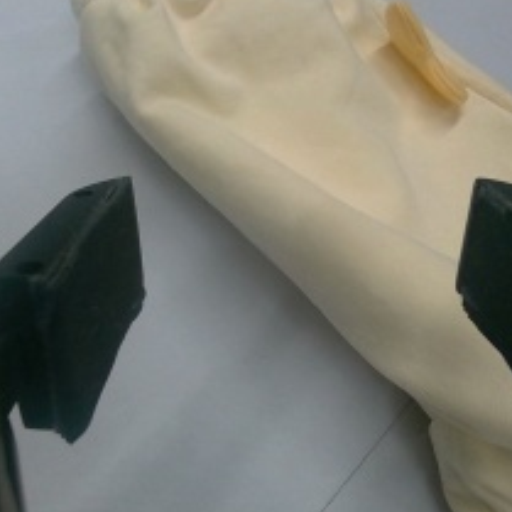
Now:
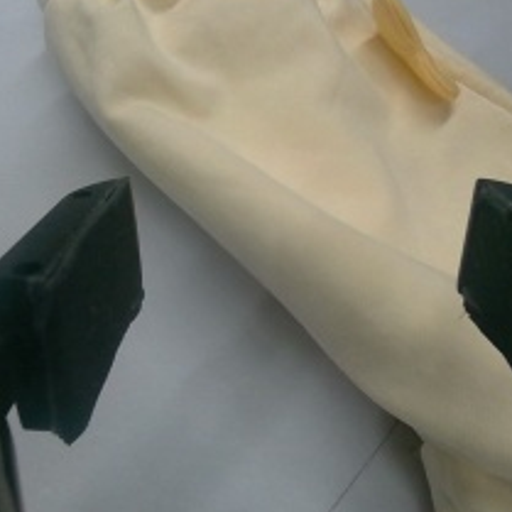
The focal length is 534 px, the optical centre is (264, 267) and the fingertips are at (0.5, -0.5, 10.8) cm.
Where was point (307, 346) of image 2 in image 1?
[323, 328]
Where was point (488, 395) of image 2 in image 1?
[496, 368]
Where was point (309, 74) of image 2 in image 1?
[326, 77]
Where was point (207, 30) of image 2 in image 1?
[231, 36]
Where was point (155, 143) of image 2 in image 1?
[183, 137]
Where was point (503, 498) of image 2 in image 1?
[507, 468]
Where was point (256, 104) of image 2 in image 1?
[276, 103]
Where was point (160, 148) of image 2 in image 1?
[188, 142]
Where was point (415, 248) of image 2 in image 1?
[426, 240]
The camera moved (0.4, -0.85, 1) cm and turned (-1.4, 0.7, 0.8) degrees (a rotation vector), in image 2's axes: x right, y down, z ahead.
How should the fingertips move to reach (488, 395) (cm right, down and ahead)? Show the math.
Same point in image 1: (496, 368)
Lens distortion: small
With the camera's turn undone = (496, 368) rotated by (1.4, -0.7, -0.8) degrees = (489, 351)
Parallax in y = 351 - 395 = -44 px
Pixels from centre = 351 - 267 = 84 px
Depth = (focal length · move down - pixels from centre · move ahead) / parallax = (534 · (-0.85) - 84 · 1) / (-44) = (-453.9 - 84) / (-44) = -537.9 / (-44) = 12.2 cm
Right of the camera = (x - centre x) · depth / focal length = (488 - 264) · 12.2 / 534 = 5.1 cm
Down from the camera = (y - centre y) · depth / focal length = (395 - 267) · 12.2 / 534 = 2.9 cm
From the fingertips = (right, down, depth) - fingertips = (5.1, 2.9, 12.2) - (0.5, -0.5, 10.8) = (4.6, 3.4, 1.4) cm
Between the fingers? no
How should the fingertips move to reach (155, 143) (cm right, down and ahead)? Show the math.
Same point in image 1: (183, 137)
Lens distortion: small
With the camera's turn undone = (183, 137) rotated by (1.4, -0.7, -0.8) degrees = (174, 124)
Parallax in x = 174 - 155 = 19 px
Pixels from centre = 174 - 264 = -90 px
Depth = (focal length · move right - pixels from centre · move ahead) / parallax = (534 · 0.4 - (-90) · 1) / 19 = (213.6 - (-90)) / 19 = 303.6 / 19 = 16.0 cm
Right of the camera = (x - centre x) · depth / focal length = (155 - 264) · 16.0 / 534 = -3.3 cm
Down from the camera = (y - centre y) · depth / focal length = (143 - 267) · 16.0 / 534 = -3.7 cm
From the fingertips = (right, down, depth) - fingertips = (-3.3, -3.7, 16.0) - (0.5, -0.5, 10.8) = (-3.8, -3.2, 5.2) cm
Between the fingers? no
